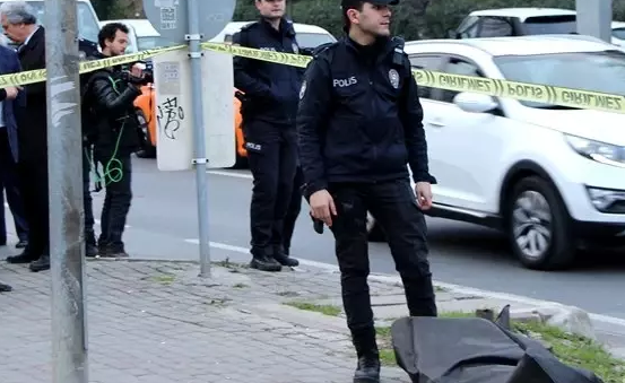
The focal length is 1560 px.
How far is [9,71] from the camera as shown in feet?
34.6

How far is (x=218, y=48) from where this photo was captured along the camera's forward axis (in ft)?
33.9

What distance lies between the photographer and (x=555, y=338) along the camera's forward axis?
861 cm

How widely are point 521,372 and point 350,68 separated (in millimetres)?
1784

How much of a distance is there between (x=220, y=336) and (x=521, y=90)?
6.90 ft

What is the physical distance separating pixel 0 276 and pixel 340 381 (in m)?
4.06

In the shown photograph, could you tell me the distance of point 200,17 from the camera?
10.3 metres

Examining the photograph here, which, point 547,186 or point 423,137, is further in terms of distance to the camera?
point 547,186

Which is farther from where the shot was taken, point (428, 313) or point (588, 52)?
point (588, 52)

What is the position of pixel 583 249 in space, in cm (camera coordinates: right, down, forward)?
(225, 48, 1293)

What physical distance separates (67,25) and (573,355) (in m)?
3.45

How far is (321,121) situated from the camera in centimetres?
708

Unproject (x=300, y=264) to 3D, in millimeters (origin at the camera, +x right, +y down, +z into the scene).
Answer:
(-93, 548, 11699)

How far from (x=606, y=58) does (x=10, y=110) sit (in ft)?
17.1

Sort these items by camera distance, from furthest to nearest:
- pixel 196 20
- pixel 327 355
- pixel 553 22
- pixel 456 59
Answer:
pixel 553 22 > pixel 456 59 > pixel 196 20 > pixel 327 355

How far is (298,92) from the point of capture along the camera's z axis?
432 inches

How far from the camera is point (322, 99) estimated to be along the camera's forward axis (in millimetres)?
7039

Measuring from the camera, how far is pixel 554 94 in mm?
7475

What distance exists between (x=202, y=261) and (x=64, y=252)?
4.49 m

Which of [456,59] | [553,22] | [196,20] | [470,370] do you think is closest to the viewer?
[470,370]

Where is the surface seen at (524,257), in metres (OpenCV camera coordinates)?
(1.64, 0.50, 12.02)

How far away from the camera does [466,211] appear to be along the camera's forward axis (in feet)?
41.2

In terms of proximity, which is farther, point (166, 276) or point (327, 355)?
point (166, 276)
